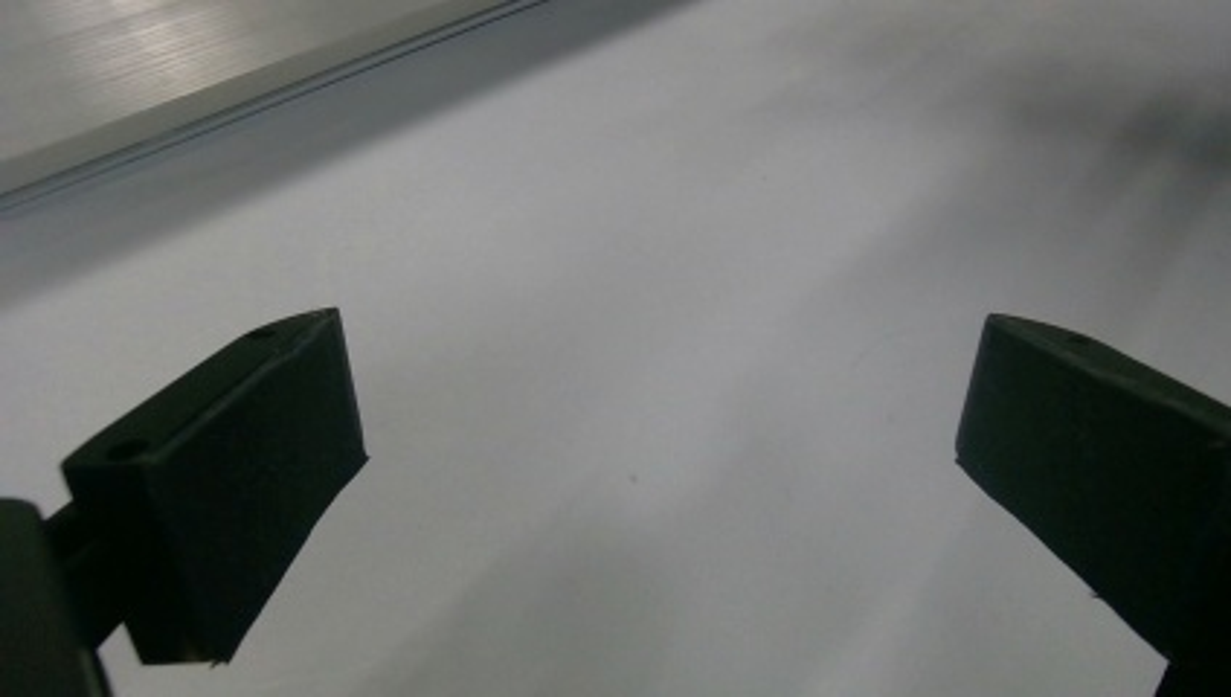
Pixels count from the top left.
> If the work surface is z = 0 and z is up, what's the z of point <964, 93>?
0.000 m
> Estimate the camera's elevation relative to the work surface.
0.137 m
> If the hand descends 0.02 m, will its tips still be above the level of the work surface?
yes
